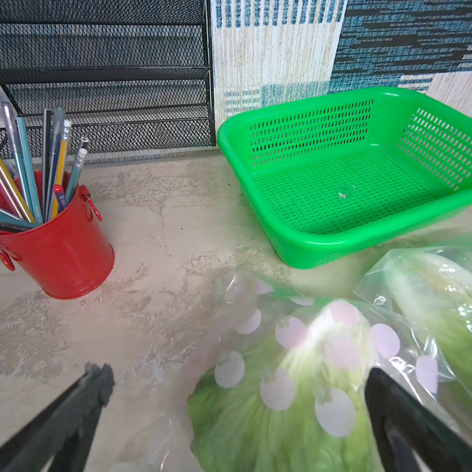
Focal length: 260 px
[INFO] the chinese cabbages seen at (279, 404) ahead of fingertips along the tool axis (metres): 0.05
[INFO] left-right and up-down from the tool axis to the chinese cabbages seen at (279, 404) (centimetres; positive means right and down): (3, 9)
